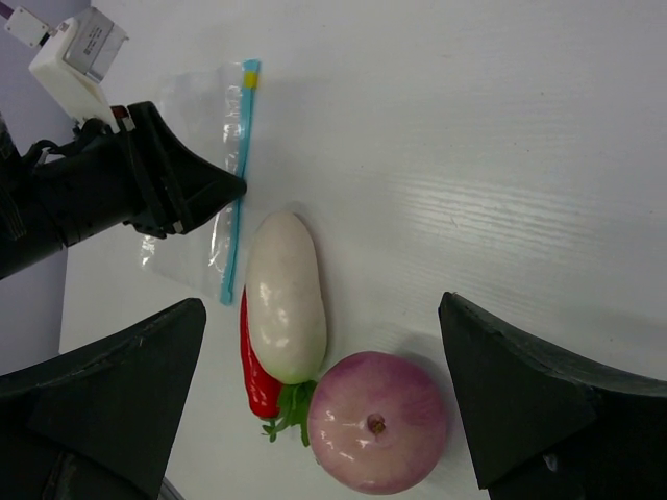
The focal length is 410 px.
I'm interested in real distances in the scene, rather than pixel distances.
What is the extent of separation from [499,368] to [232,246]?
328 millimetres

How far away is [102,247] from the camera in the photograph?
598mm

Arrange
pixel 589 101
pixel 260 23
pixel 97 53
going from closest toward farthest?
pixel 589 101 < pixel 97 53 < pixel 260 23

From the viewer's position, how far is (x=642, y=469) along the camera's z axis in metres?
0.06

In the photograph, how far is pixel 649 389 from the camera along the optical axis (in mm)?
66

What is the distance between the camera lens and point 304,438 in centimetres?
29.9

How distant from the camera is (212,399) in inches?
16.17

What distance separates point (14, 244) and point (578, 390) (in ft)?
0.94

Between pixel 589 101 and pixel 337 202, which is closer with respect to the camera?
pixel 589 101

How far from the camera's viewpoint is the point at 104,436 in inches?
3.38

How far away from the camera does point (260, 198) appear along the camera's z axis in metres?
0.37

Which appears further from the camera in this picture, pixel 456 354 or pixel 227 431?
pixel 227 431

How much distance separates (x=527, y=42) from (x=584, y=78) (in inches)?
1.52

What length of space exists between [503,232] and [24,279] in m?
0.77

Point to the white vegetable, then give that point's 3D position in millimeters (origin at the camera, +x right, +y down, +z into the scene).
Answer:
(285, 297), at (-35, 30, 282)

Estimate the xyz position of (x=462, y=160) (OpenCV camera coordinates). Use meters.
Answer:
(0.076, -0.055, 0.247)

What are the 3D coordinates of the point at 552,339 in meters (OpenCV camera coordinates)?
(0.113, 0.045, 0.213)

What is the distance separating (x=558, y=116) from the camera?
213 millimetres
